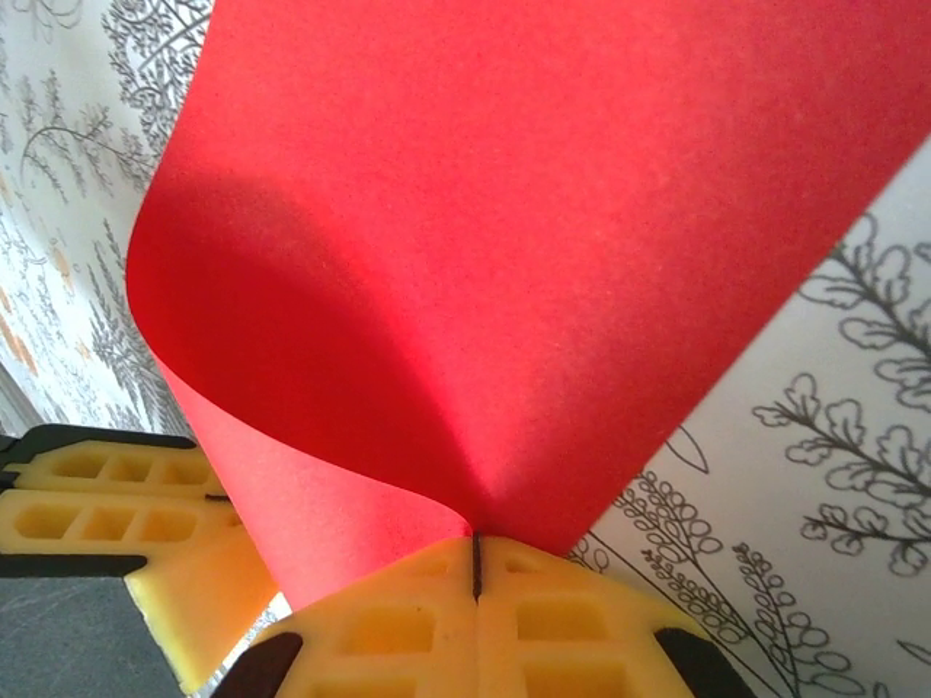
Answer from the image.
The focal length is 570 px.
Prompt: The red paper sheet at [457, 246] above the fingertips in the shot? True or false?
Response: true

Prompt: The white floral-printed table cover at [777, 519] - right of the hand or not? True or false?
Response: true

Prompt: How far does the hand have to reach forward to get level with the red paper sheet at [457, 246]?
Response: 5 millimeters

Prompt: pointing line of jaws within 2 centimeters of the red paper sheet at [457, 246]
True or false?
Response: false

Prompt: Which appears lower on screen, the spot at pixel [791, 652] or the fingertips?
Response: the spot at pixel [791, 652]

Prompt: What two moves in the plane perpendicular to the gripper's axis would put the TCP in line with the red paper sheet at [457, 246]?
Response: left 3 millimeters, up 52 millimeters

